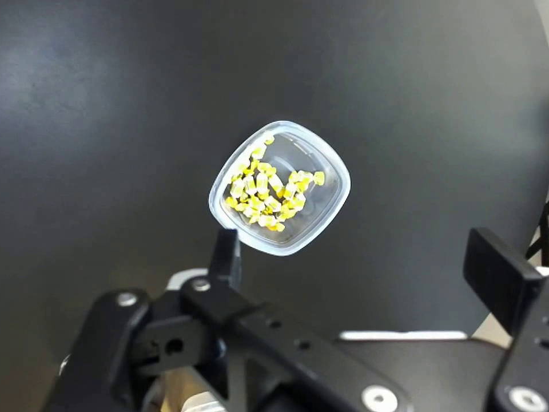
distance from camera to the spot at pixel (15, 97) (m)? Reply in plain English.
It's about 0.483 meters away.
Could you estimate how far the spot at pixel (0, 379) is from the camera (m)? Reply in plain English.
Close to 0.641 meters.
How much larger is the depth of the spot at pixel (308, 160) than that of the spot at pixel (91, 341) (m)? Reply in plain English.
It's 0.525 meters farther away.
